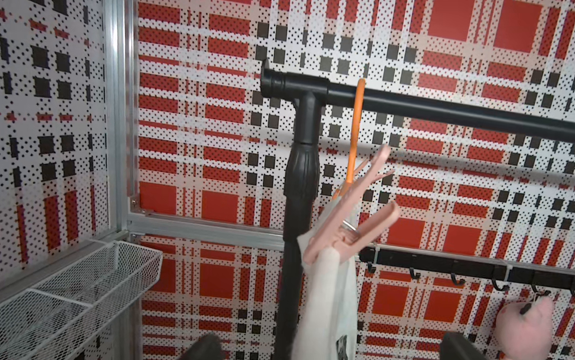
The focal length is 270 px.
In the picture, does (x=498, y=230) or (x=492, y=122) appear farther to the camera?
(x=498, y=230)

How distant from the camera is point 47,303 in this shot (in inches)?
14.89

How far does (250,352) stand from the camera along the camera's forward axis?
0.62 metres

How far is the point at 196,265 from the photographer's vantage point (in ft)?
1.91

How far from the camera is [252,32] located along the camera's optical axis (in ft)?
1.59

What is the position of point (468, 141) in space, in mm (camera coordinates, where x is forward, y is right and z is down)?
(461, 329, -66)

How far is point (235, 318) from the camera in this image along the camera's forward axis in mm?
604

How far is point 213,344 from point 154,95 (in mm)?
515

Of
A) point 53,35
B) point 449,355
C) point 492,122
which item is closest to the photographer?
point 449,355

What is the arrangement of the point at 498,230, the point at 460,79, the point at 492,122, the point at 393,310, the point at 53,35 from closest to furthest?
the point at 492,122, the point at 53,35, the point at 460,79, the point at 498,230, the point at 393,310

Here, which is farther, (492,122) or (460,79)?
(460,79)

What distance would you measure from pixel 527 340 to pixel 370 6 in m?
0.61

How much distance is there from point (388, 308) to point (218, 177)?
0.43 m

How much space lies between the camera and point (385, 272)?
539 mm

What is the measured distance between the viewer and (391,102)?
24.1 cm

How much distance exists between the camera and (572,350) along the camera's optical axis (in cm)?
51.7

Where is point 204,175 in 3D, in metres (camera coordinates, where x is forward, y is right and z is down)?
(0.543, -0.150, -0.007)

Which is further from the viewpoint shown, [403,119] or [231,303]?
[231,303]

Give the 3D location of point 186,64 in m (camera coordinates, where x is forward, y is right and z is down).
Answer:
(0.512, -0.169, -0.184)

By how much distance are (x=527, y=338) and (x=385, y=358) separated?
28.7 cm

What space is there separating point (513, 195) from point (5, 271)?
77.2 centimetres

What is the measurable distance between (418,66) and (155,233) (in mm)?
544

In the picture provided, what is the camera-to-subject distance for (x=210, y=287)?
0.59 metres
